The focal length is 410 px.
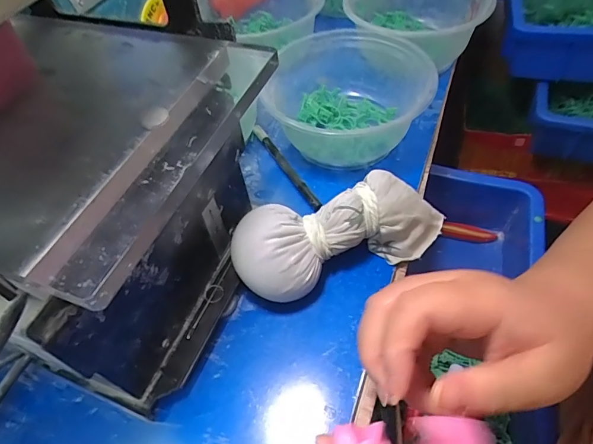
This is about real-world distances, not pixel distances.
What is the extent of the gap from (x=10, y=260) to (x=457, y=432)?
167mm

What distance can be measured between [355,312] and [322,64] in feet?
0.758

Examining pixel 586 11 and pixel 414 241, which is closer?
pixel 414 241

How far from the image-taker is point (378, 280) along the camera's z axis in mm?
282

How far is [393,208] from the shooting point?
26.7 cm

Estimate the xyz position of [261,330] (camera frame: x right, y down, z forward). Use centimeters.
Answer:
(-2.3, 7.1, 26.9)

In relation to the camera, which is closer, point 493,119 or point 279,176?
point 279,176

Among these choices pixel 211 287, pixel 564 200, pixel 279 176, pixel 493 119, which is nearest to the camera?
pixel 211 287

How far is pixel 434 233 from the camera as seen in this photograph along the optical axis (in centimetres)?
30.0

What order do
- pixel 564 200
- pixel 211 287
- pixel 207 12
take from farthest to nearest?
pixel 564 200, pixel 207 12, pixel 211 287

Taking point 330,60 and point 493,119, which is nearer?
point 330,60

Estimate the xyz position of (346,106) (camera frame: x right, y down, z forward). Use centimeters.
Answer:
(4.4, -10.2, 36.2)

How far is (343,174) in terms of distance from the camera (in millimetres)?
342

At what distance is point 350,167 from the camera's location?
34.1 cm

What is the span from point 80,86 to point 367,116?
23.8 cm

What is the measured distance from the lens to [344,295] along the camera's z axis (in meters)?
0.277

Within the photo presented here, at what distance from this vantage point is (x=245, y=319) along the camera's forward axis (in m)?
0.275

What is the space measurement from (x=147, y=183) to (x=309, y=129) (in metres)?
0.168

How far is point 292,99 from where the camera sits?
0.385m

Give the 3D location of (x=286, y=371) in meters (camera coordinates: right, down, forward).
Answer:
(-0.006, 0.092, 0.253)

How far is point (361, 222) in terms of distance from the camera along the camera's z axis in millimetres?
263

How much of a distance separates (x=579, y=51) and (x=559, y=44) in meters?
0.026
